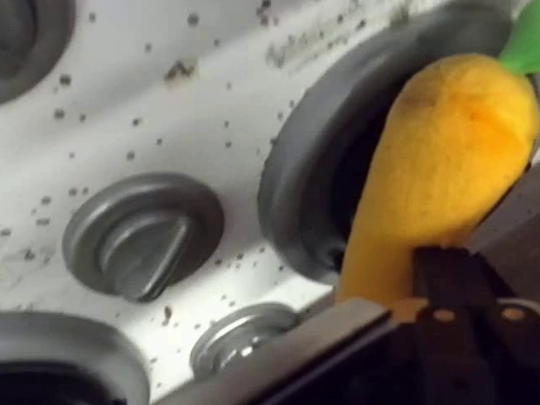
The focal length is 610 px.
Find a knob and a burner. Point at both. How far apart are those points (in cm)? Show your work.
Knob: at (147, 240), depth ≈ 19.4 cm
Burner: at (329, 152), depth ≈ 21.1 cm
Gap in the image plane ≈ 6.5 cm
Depth gap = 21.1 - 19.4 = 1.7 cm
Straight-line distance = √(gap in the image plane² + depth gap²) = √(6.5² + 1.7²) = 6.7 cm
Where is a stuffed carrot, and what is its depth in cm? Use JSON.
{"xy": [441, 161], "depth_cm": 16.0}
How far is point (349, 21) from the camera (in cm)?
18.8
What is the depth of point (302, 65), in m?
0.19
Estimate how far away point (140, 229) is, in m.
0.19
